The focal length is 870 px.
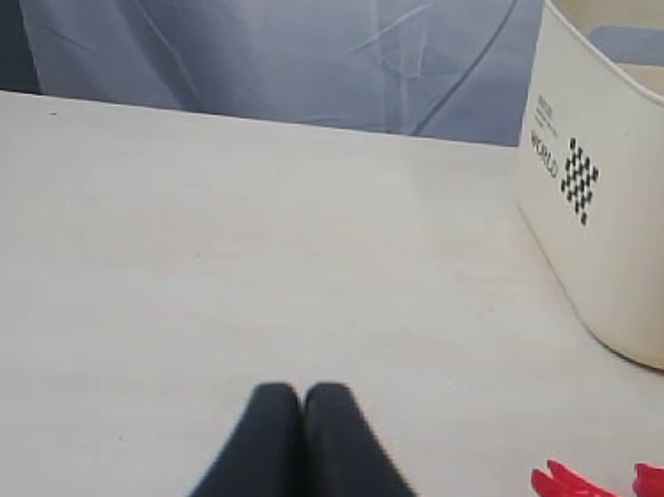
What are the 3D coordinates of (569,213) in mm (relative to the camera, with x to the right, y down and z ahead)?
(131, -20, 489)

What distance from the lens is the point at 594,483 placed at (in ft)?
1.300

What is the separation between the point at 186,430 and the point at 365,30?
516mm

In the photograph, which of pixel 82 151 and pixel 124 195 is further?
pixel 82 151

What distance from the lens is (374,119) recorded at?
2.809ft

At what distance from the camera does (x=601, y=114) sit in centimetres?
43.2

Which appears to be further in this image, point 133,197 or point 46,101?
point 46,101

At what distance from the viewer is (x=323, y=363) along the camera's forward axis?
17.37 inches

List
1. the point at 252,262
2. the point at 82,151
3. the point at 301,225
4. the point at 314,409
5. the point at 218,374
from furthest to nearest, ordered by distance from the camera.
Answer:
the point at 82,151 → the point at 301,225 → the point at 252,262 → the point at 218,374 → the point at 314,409

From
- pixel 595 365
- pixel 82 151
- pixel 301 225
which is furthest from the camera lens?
pixel 82 151

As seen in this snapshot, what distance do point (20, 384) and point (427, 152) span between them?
37.5 centimetres

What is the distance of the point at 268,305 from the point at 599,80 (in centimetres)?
20.6

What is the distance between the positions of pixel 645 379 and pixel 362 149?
28.2cm

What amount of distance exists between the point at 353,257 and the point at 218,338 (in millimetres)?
117

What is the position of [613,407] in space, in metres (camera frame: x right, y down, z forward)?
(0.138, 0.078, 0.442)

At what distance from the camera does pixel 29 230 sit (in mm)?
511

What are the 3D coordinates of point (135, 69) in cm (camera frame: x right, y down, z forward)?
(-21.3, -19.4, 92.9)

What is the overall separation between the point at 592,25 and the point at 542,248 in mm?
173

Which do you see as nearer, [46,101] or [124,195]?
[124,195]

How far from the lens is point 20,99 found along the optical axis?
665 millimetres

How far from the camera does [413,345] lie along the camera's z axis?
46.2 cm

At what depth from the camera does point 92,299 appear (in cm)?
46.1

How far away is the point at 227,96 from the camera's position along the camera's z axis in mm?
887
